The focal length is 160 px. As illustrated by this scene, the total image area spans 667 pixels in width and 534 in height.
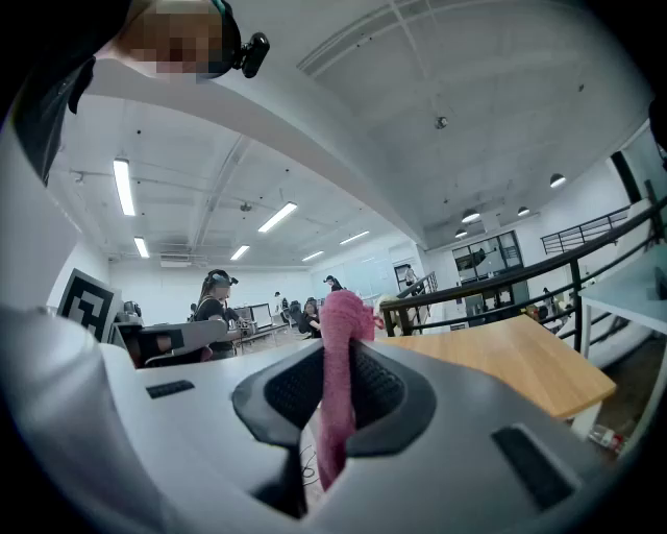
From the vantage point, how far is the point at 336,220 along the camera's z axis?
5.216 metres

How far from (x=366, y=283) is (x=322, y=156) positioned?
5.107 m

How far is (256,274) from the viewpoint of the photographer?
221.67 inches

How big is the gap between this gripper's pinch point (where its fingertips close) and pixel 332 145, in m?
1.446

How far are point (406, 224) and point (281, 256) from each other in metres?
5.100

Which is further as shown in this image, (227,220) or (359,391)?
(227,220)

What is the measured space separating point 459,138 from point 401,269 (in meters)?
4.258

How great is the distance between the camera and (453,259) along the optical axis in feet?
17.800

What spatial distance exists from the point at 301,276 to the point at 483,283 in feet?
20.185

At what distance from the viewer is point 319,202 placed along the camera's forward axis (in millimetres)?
4099

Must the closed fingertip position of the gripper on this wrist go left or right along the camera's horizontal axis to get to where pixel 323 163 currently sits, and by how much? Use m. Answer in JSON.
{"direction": "left", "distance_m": 0.110}

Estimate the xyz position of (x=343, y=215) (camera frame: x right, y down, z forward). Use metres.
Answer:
(0.159, -1.521, 4.946)

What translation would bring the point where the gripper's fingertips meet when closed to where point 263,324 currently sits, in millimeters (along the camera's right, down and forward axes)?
(-1417, 1129, 2577)

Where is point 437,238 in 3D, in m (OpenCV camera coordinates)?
(3.969, -0.968, 5.674)

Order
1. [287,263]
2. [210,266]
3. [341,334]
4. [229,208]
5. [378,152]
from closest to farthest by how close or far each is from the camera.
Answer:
1. [341,334]
2. [378,152]
3. [229,208]
4. [210,266]
5. [287,263]

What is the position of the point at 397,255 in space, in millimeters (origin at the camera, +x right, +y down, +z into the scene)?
(2163, -270, 5532)

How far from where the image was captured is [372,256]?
228.74 inches

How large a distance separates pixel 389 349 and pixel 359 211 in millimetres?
5104

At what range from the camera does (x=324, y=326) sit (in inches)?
4.01

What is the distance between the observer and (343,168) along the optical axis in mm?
1214

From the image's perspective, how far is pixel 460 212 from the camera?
490.0 cm

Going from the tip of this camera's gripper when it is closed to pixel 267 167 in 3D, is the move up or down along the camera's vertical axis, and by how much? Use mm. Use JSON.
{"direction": "up", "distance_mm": 1830}

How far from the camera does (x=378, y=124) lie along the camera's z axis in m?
1.960

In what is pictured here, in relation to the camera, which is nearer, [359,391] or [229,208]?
[359,391]

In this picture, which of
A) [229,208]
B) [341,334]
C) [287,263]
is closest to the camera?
[341,334]

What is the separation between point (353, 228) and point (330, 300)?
231.77 inches

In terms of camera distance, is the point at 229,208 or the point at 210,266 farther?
the point at 210,266
